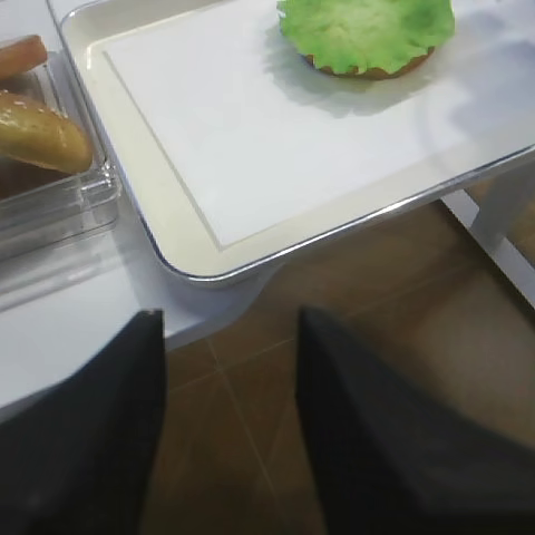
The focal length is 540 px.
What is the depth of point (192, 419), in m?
1.040
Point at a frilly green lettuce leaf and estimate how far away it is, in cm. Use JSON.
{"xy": [362, 36], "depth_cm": 34.6}
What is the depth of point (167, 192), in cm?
30.7
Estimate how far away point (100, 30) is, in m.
0.380
